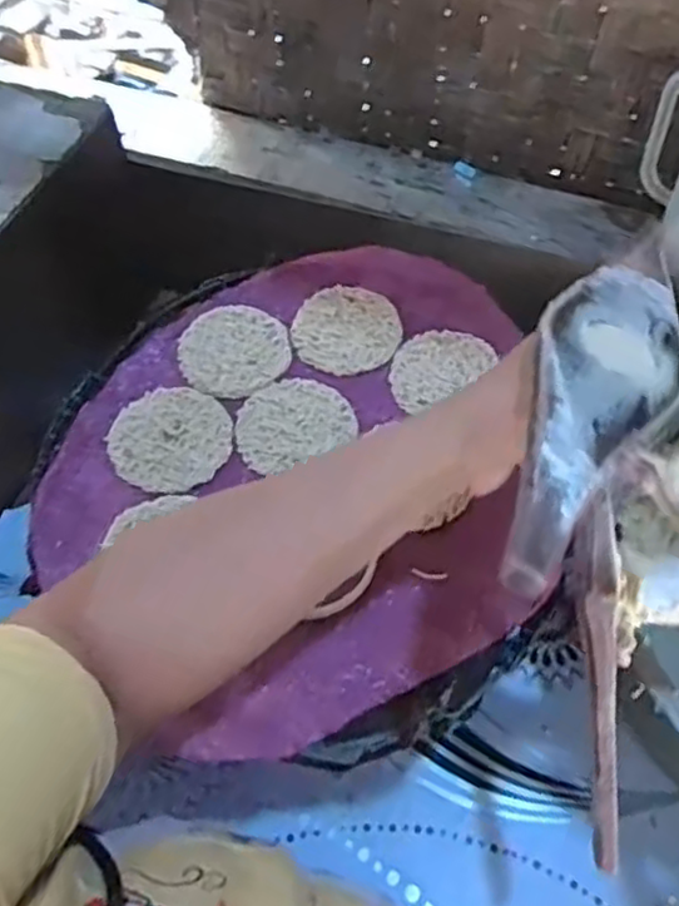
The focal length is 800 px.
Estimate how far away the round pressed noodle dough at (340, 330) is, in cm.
60.3
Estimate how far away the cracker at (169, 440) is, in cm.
54.2
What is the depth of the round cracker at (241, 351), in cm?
59.0
